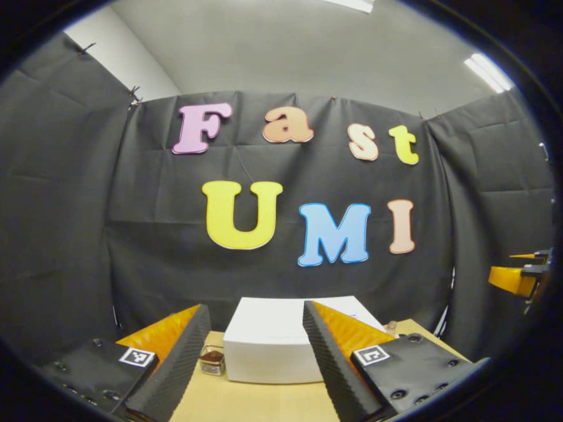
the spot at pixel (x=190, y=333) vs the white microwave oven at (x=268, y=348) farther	The white microwave oven at (x=268, y=348).
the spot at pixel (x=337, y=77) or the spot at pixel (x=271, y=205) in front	The spot at pixel (x=271, y=205).
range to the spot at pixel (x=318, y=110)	104.5 cm.
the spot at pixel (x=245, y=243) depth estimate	85.2 cm.
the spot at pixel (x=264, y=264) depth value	85.9 cm.
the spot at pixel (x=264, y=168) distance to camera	93.6 cm.
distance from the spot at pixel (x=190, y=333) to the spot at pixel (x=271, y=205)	82.3 cm.
